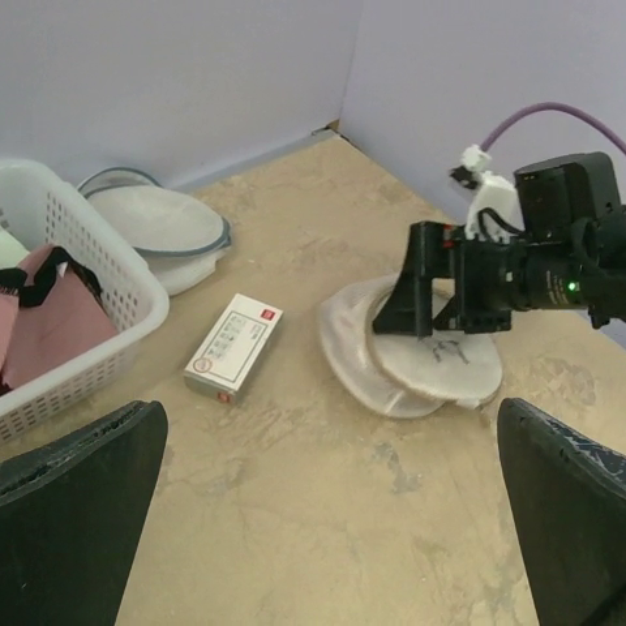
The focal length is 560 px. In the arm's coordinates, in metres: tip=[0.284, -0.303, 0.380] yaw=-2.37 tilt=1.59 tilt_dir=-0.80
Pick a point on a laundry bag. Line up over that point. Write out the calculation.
Laundry bag: pixel (423, 365)
Where the gripper would land: below the image
Gap right in the image ≈ 0.130 m
Gap up in the image ≈ 0.260 m
Image right, in the arm's axes = (cos(yaw), sin(yaw)) = (cos(-2.37), sin(-2.37)) = (-0.717, -0.697)
Image up, in the arm's axes = (-sin(yaw), cos(yaw)) = (0.697, -0.717)
Move = gap right * image right + gap up * image up = 0.130 * (-0.717, -0.697) + 0.260 * (0.697, -0.717) = (0.088, -0.277) m
New position = tip + move = (0.284, -0.303) + (0.088, -0.277) = (0.372, -0.580) m
Distance to move = sqrt(0.088^2 + (-0.277)^2) = 0.291 m
Lined up before the move (within 0.02 m)? 0.291 >= 0.02, so no
